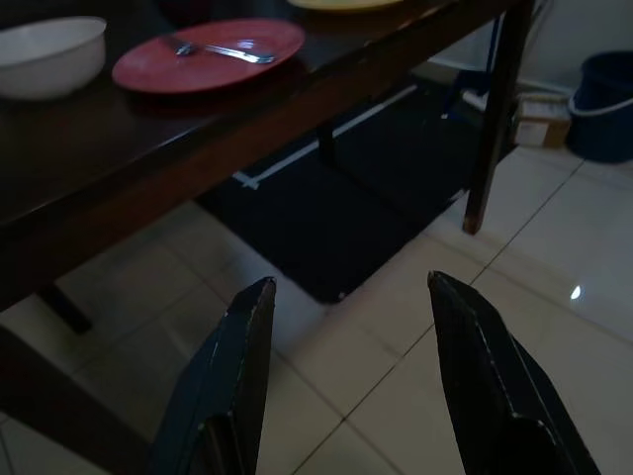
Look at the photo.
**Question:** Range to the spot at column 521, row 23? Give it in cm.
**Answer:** 74.1 cm

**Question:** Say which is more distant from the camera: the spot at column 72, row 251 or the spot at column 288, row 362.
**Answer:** The spot at column 288, row 362

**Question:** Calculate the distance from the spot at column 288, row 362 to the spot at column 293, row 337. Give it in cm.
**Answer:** 6.2 cm

